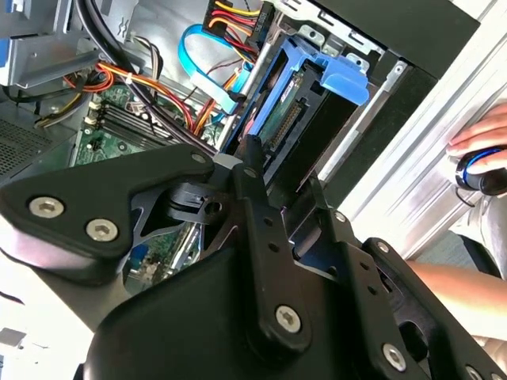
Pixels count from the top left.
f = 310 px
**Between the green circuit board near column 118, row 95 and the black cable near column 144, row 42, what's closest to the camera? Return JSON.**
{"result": "black cable"}

